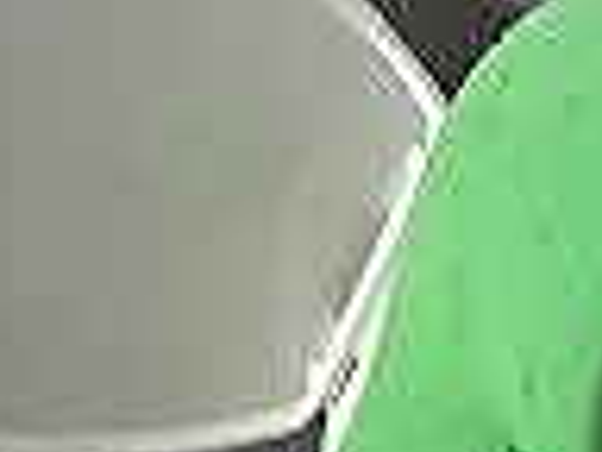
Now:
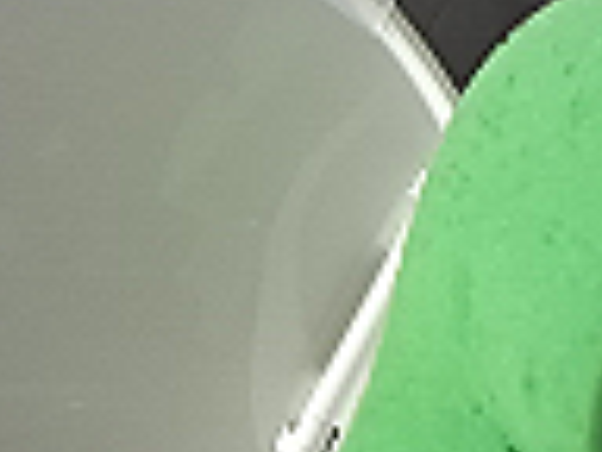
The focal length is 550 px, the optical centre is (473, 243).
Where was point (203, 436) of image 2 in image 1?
[249, 367]
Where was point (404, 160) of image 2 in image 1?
[399, 144]
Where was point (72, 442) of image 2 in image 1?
[151, 369]
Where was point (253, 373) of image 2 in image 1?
[286, 315]
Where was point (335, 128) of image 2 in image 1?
[341, 118]
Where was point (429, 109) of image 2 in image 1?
[412, 101]
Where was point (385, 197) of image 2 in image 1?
[382, 171]
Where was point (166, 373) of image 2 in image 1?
[219, 315]
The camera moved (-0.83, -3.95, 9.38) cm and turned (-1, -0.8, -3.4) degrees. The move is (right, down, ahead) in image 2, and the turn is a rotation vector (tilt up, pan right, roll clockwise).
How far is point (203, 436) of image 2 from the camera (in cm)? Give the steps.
In image 1: (249, 367)
Lens distortion: small
With the camera's turn undone = (249, 367) rotated by (1, 0.8, 3.4) degrees = (252, 343)
Disparity in y = 343 - 436 = -93 px
Pixels from centre = 343 - 243 = 100 px
Depth = (focal length · move down - pixels from centre · move ahead) / disparity = (550 · (-3.95) - 100 · 9.38) / (-93) = (-2172.5 - 938) / (-93) = -3110.5 / (-93) = 33.4 cm
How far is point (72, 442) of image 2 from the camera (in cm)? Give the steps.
In image 1: (151, 369)
Lens distortion: small
With the camera's turn undone = (151, 369) rotated by (1, 0.8, 3.4) degrees = (156, 339)
Disparity in y = 339 - 442 = -103 px
Pixels from centre = 339 - 243 = 96 px
Depth = (focal length · move down - pixels from centre · move ahead) / disparity = (550 · (-3.95) - 96 · 9.38) / (-103) = (-2172.5 - 900.48) / (-103) = -3072.98 / (-103) = 29.8 cm
